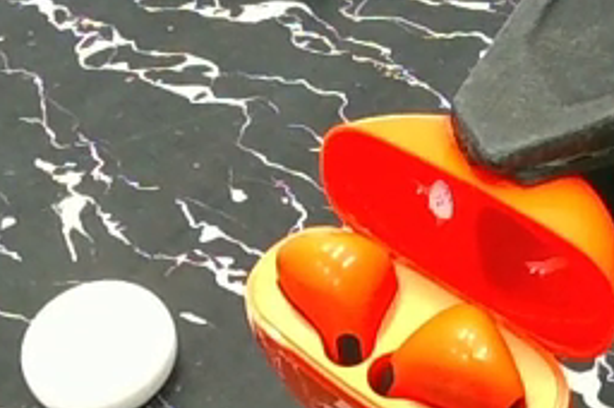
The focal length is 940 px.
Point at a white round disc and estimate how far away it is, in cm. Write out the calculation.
Location: (99, 349)
Edges: (22, 351), (176, 351)
Size in the image = 176 - 22 = 154 px
Physical size: about 4.9 cm
Distance = focal length * physical size / size in the image = 940 * 4.9 / 154 = 29.9 cm
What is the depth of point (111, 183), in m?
0.37
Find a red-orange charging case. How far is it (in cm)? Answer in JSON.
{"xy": [497, 243], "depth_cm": 11.8}
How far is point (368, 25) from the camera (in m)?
0.41
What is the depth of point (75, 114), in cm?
40.3
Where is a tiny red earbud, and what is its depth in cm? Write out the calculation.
Location: (339, 279)
Edges: (306, 230), (377, 333)
Size in the image = sqrt((377 - 306)^2 + (333 - 230)^2) = 125 px
Physical size: about 1.7 cm
Distance = focal length * physical size / size in the image = 940 * 1.7 / 125 = 12.8 cm
